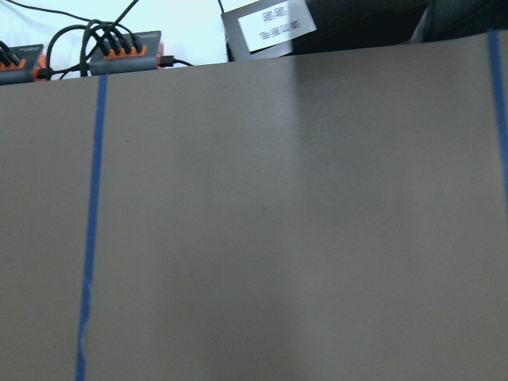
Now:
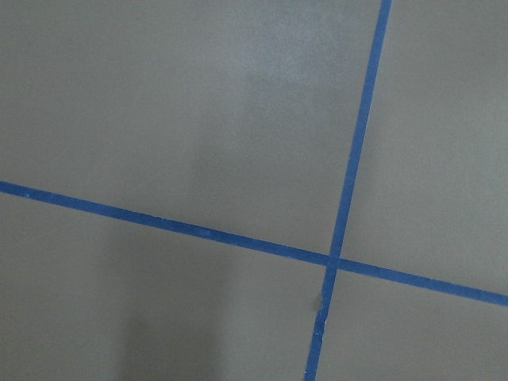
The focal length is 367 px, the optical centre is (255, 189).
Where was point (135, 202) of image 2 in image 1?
out of view
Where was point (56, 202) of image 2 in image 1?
out of view
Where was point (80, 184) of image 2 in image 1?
out of view
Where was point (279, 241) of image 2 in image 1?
out of view
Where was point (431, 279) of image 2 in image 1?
out of view
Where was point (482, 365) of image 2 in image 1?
out of view
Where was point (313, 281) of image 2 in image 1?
out of view
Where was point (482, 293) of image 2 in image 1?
out of view
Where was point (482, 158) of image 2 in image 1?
out of view
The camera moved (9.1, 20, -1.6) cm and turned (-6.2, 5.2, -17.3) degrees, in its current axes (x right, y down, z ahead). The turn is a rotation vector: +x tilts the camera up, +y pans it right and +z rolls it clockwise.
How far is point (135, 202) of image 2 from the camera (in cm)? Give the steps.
In image 1: out of view, so can't triangulate
Depth by eye: about 34.2 cm
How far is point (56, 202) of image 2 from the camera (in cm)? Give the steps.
In image 1: out of view, so can't triangulate
Depth by eye: about 34.1 cm
